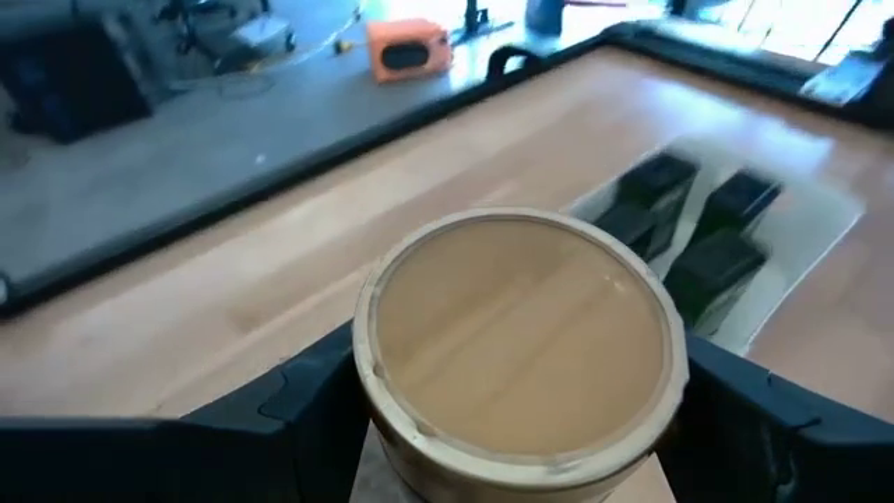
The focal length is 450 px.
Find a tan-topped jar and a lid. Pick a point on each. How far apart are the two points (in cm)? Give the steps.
Tan-topped jar: pixel (520, 343), depth ≈ 8.6 cm
Lid: pixel (421, 440), depth ≈ 6.9 cm
Offset across the image ≈ 2.1 cm
Depth offset = 8.6 − 6.9 = 1.7 cm
Total distance = √(offset across the image² + depth offset²) = √(2.1² + 1.7²) = 2.7 cm
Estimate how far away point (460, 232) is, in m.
0.099
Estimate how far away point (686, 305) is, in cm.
26.7
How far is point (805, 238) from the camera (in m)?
0.331
